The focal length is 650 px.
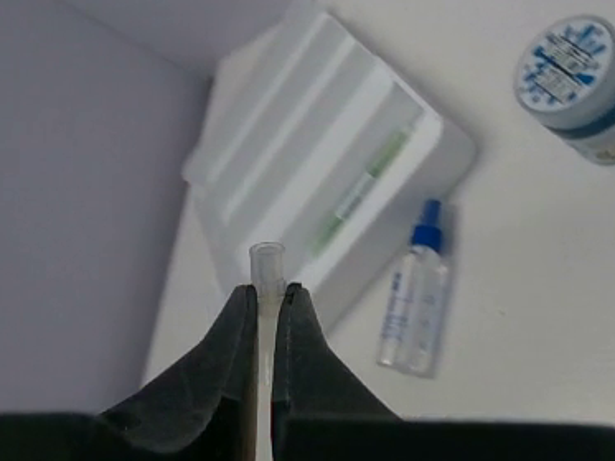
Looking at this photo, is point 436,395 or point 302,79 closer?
point 436,395

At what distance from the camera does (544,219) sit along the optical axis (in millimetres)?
424

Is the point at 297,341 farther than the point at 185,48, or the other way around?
the point at 185,48

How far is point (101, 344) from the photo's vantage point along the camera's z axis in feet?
2.621

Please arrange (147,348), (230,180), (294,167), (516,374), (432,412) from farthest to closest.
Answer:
(147,348), (230,180), (294,167), (432,412), (516,374)

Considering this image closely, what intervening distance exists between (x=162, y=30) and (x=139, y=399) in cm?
87.3

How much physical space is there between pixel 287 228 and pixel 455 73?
0.218 meters

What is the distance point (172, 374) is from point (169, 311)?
2.339 ft

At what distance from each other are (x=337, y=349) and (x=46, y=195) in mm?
453

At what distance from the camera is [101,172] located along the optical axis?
33.19 inches

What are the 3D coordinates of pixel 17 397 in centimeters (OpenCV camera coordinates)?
(-32.8, 18.9, 72.3)

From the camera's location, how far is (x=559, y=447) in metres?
0.033

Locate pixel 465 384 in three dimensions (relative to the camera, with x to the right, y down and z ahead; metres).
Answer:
(0.104, 0.101, 0.427)

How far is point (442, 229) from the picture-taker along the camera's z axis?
0.490 m

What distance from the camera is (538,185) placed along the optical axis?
1.433 ft

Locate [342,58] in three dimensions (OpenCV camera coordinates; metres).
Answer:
(0.036, -0.180, 0.675)

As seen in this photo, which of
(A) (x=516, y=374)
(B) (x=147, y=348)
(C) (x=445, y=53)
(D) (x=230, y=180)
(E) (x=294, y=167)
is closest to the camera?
(A) (x=516, y=374)

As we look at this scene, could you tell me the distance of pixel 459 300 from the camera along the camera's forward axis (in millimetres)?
455

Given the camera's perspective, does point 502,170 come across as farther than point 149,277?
No

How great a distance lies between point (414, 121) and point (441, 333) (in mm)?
191

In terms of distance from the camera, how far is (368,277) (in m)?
0.522

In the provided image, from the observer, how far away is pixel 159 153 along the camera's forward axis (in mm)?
906

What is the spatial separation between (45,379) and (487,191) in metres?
0.555
